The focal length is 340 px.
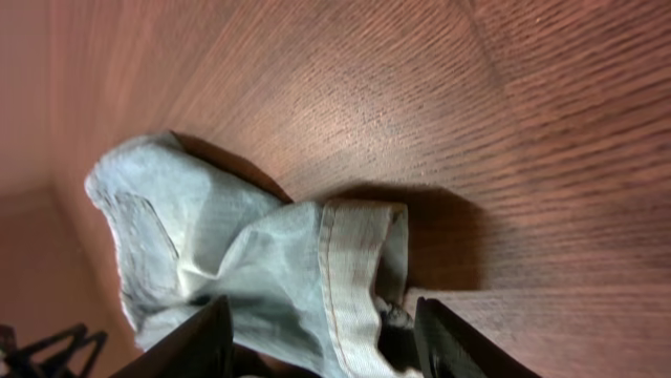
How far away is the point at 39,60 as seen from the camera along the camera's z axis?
46.6 centimetres

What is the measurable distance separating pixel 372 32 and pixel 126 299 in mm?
533

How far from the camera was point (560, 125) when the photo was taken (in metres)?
0.103

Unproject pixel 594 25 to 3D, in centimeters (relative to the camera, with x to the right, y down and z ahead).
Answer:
(7.1, -4.4, 9.1)

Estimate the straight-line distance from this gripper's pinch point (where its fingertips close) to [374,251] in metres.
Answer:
0.042

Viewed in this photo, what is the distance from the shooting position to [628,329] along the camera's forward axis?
108 millimetres

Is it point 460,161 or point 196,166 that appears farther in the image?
point 196,166

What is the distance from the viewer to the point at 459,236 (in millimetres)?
138

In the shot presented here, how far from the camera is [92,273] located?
855mm

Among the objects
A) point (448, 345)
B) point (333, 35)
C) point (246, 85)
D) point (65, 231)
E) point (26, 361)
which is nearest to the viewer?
point (448, 345)

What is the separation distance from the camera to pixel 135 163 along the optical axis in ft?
1.079

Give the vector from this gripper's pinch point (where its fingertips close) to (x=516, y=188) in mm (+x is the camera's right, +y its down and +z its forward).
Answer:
(64, -35, 23)

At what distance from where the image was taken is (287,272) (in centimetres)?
20.1

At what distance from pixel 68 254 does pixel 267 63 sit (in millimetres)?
994

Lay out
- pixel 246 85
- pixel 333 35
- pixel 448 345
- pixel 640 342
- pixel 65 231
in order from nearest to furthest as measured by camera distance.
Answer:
pixel 448 345 < pixel 640 342 < pixel 333 35 < pixel 246 85 < pixel 65 231

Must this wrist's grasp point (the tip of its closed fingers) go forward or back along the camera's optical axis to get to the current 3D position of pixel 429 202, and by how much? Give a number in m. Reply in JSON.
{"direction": "forward", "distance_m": 0.047}

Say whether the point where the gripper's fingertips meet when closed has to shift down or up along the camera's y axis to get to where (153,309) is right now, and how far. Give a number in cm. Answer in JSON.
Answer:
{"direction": "down", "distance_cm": 12.4}

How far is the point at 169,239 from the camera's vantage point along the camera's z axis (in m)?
0.362

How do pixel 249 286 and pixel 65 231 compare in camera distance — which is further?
pixel 65 231

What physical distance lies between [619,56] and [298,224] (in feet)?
0.444

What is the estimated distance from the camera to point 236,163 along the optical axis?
233 mm

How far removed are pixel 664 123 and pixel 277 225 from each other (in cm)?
15.4

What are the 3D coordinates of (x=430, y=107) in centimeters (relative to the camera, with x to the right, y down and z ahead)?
(3.7, -3.0, 12.9)

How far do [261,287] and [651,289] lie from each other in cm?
19.4

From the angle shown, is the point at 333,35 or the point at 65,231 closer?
the point at 333,35

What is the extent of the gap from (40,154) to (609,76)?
94.3 centimetres

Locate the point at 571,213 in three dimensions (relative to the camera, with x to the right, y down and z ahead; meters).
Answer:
(0.077, 0.008, 0.109)
